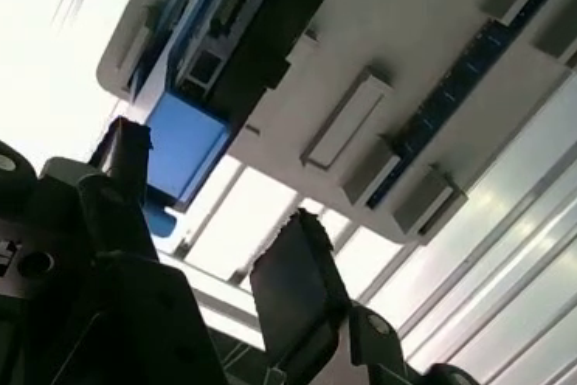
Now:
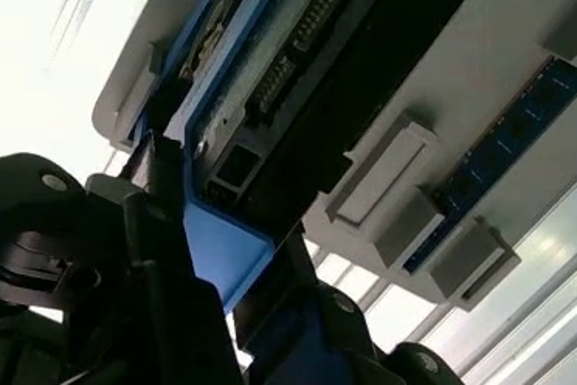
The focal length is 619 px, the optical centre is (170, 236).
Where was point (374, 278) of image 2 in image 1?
[345, 221]
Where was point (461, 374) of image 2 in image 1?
[426, 313]
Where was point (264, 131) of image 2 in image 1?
[224, 39]
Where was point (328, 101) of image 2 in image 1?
[268, 14]
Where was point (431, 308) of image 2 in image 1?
[396, 249]
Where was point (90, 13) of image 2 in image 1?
out of view
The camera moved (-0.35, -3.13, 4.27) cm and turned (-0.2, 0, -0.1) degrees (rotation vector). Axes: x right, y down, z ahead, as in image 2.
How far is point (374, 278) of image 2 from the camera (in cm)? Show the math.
Match in image 1: (345, 221)
Lens distortion: small
Without the rotation = (345, 221) rotated by (0.2, 0, 0.1) degrees = (345, 219)
Disparity in y = 219 - 278 = -59 px
Pixels from centre = 219 - 236 = -17 px
Depth = (focal length * move down - pixels from centre * move ahead) / disparity = (619 * (-3.13) - (-17) * 4.27) / (-59) = (-1937.47 - (-72.59)) / (-59) = -1864.88 / (-59) = 31.6 cm
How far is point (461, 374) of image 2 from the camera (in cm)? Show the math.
Match in image 1: (426, 313)
Lens distortion: small
Without the rotation = (426, 313) rotated by (0.2, 0, 0.1) degrees = (426, 311)
Disparity in y = 311 - 374 = -63 px
Pixels from centre = 311 - 236 = 75 px
Depth = (focal length * move down - pixels from centre * move ahead) / disparity = (619 * (-3.13) - 75 * 4.27) / (-63) = (-1937.47 - 320.25) / (-63) = -2257.72 / (-63) = 35.8 cm
